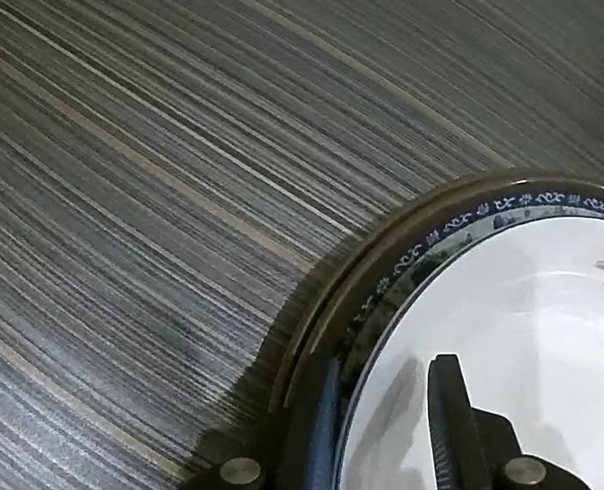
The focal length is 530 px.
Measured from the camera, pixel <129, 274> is 15.5 cm away.
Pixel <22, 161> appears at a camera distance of 15.8 cm.
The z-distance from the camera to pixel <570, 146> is 20.1 cm.
